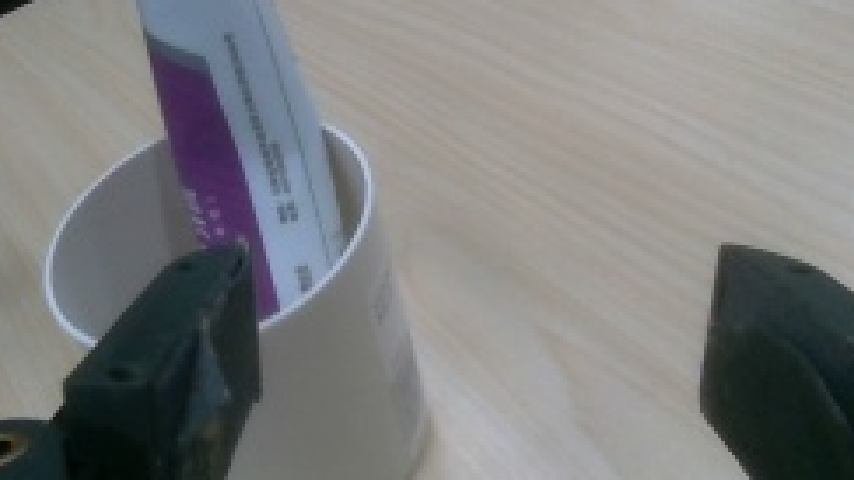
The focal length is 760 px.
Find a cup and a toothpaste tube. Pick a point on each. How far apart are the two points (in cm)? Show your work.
Cup: pixel (334, 439), depth ~ 18.6 cm
Toothpaste tube: pixel (239, 113), depth ~ 17.4 cm
Difference across the image ~ 8.0 cm
Depth difference = 18.6 - 17.4 = 1.2 cm
Distance = sqrt(difference across the image**2 + depth difference**2) = sqrt(8.0**2 + 1.2**2) = 8.1 cm
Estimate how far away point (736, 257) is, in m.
0.092
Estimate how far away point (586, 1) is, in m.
0.389
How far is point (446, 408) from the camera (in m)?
0.240
